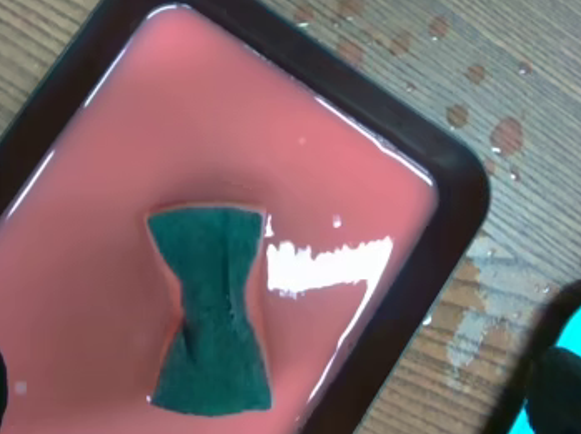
Advance the TCP 24 centimeters along its approach direction: would it remain short of the sponge at [212, 308]? True or false?
Answer:
False.
Must the jaws be moved left so they line up with the sponge at [212, 308]? True or false?
Answer:
True.
